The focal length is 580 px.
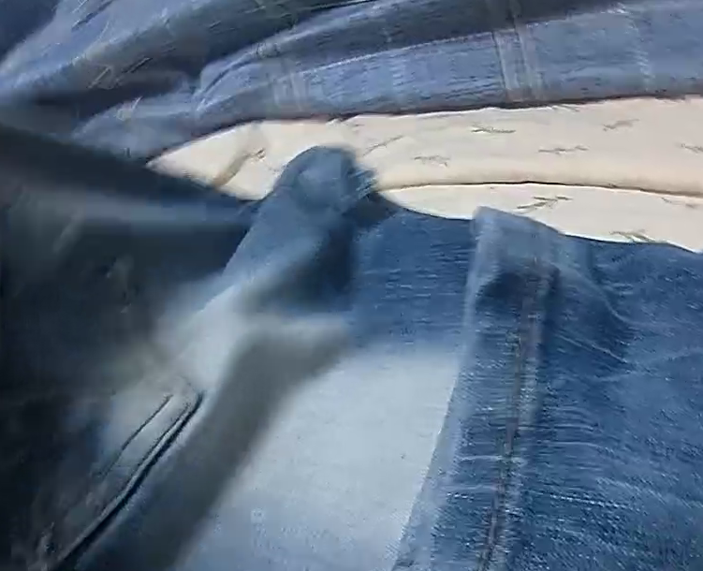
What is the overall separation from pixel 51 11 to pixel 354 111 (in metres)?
0.356

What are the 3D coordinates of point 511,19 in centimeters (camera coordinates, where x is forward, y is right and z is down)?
(33.9, 10.6, -18.0)

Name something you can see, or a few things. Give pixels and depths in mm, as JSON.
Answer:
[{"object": "jeans", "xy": [673, 460], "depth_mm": 112}]

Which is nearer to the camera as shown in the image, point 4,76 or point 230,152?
point 230,152

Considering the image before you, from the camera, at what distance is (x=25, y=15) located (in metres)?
0.488

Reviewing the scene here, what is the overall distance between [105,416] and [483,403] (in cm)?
10.7

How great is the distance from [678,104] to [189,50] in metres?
0.341

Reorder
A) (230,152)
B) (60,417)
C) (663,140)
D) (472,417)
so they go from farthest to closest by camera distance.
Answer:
1. (230,152)
2. (663,140)
3. (60,417)
4. (472,417)

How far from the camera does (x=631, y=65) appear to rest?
0.307m

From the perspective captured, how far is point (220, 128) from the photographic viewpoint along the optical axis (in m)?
0.442

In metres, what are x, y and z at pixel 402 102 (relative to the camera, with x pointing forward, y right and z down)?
(0.371, 0.036, -0.124)

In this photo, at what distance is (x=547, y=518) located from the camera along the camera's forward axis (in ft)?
0.360

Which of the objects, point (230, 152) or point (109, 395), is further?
point (230, 152)

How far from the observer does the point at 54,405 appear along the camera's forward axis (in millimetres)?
154

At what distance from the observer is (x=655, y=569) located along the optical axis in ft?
0.312

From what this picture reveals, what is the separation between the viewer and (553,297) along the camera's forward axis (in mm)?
150

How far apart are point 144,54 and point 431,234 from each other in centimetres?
34.1

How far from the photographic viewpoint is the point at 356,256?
0.196 m
